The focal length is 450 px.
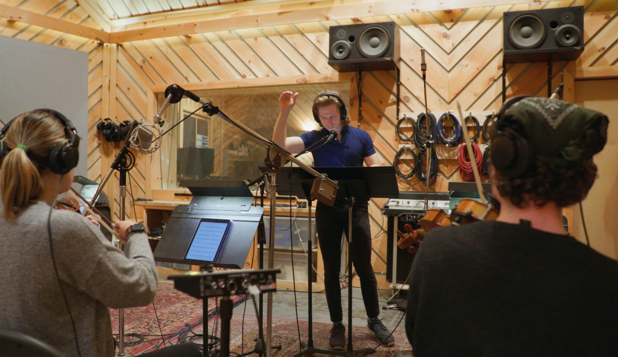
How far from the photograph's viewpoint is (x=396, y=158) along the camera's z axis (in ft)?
14.6

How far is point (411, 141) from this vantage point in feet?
14.6

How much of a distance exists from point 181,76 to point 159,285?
2.48 metres

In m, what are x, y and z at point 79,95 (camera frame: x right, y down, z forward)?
(-2.81, -1.02, 5.53)

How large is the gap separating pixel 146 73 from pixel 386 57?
3.06 metres

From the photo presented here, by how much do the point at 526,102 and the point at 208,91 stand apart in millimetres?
4726

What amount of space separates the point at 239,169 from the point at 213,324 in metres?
2.26

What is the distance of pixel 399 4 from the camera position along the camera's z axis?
4477mm

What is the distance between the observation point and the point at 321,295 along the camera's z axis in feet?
13.9

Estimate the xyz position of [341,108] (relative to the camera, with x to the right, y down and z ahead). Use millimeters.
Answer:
(207, -439, 2836)

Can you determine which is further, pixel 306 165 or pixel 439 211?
pixel 306 165

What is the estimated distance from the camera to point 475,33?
14.2ft

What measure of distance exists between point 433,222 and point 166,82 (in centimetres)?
479

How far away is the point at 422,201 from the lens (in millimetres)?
4059

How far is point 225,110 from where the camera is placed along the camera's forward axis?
5379 millimetres

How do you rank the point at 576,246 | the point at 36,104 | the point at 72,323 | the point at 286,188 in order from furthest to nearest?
the point at 36,104, the point at 286,188, the point at 72,323, the point at 576,246

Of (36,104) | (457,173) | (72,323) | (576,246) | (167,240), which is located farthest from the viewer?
(36,104)

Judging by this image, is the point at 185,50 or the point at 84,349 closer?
the point at 84,349

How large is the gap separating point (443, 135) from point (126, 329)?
318 cm

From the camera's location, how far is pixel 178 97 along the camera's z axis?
2105mm

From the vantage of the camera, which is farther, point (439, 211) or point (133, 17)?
point (133, 17)

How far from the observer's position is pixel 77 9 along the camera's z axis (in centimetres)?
562

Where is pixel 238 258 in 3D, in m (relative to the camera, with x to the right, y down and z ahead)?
(-0.32, 0.35, 2.00)
